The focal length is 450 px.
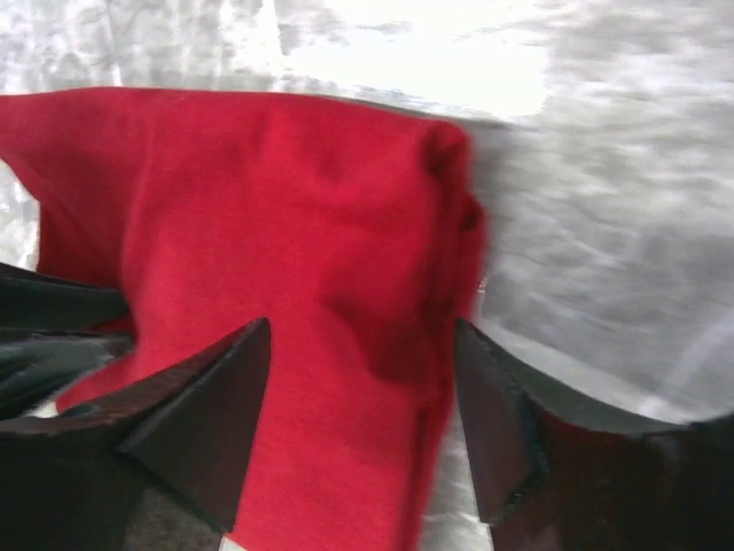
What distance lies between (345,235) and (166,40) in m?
0.120

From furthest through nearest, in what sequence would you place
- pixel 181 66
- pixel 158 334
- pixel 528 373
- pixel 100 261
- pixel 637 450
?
1. pixel 100 261
2. pixel 158 334
3. pixel 181 66
4. pixel 528 373
5. pixel 637 450

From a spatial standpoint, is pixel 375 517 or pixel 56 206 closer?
pixel 375 517

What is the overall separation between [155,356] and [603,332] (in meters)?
0.203

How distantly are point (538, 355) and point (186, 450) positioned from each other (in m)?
0.114

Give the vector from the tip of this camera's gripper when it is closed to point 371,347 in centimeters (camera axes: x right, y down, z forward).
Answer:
(0.3, 0.8, 1.5)

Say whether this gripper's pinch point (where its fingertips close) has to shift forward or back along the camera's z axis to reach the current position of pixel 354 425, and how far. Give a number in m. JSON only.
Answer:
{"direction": "forward", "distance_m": 0.024}

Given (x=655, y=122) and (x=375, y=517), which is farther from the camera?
(x=375, y=517)

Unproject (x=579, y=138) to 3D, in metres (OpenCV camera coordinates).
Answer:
(0.058, -0.038, 0.127)

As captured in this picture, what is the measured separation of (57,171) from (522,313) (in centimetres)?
22.5

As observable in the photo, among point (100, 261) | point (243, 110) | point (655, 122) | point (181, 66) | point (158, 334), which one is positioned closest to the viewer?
point (655, 122)

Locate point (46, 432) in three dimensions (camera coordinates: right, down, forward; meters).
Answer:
(-0.038, 0.018, 0.052)

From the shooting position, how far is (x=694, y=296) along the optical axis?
0.126 metres

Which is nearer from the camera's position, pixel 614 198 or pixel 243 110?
pixel 614 198

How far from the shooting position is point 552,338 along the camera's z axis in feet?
0.491

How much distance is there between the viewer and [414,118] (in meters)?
0.141

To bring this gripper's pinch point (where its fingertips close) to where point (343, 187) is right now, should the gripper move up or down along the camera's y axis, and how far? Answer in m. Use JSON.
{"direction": "up", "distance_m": 0.047}

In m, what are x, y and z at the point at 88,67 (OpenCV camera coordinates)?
(-0.141, -0.101, 0.218)

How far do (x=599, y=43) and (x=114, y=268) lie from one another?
0.770 feet

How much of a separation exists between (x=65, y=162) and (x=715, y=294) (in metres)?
0.267

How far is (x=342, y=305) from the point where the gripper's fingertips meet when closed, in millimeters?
18

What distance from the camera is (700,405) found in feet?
0.439

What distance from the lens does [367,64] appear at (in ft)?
0.493

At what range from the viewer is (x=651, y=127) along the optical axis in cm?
11.8

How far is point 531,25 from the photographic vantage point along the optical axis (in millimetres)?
124

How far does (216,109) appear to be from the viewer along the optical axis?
0.563ft

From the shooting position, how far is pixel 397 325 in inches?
6.27
